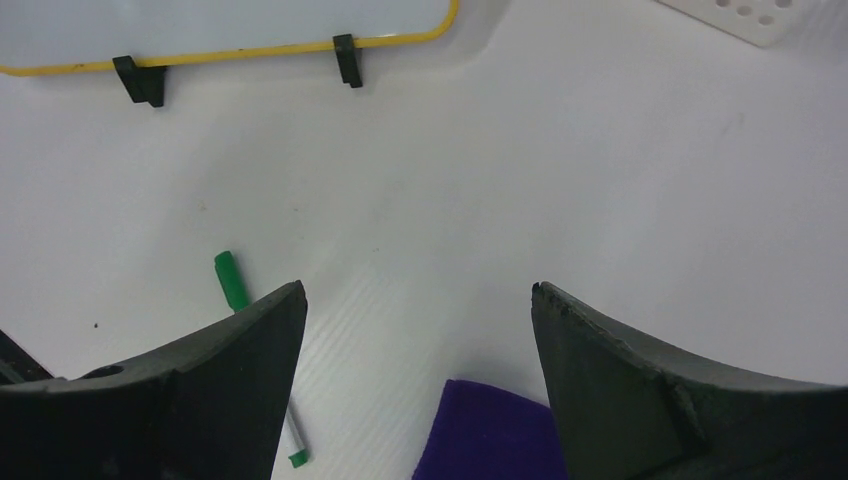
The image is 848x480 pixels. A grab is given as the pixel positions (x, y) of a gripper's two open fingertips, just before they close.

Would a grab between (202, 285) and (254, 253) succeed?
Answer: Yes

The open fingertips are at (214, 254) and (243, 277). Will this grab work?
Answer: No

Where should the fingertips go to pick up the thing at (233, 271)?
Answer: [[207, 287], [256, 269]]

